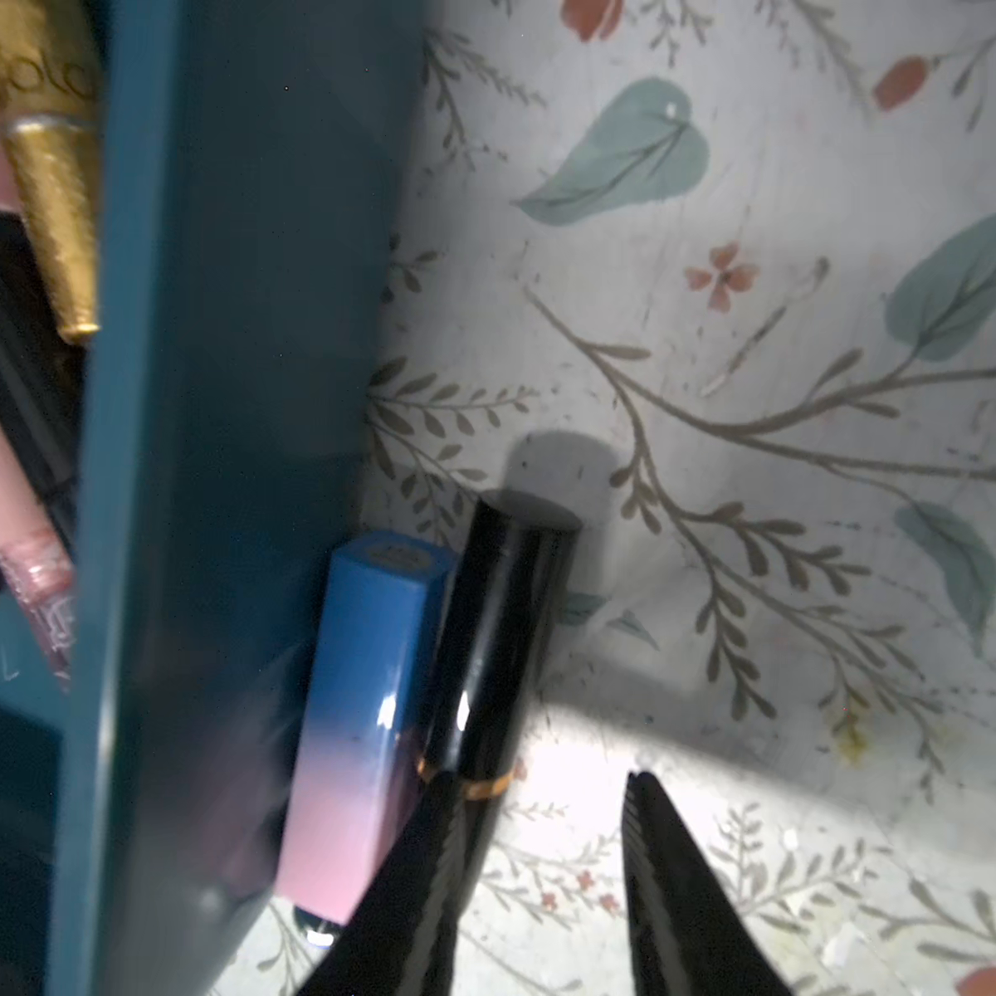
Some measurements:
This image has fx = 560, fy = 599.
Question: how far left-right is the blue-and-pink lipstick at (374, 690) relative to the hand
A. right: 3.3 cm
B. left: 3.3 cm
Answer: B.

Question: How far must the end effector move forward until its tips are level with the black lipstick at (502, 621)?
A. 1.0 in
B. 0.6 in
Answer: B.

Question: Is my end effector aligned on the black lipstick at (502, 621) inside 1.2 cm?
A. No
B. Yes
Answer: A.

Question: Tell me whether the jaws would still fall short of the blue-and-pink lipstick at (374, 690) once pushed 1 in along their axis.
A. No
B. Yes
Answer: A.

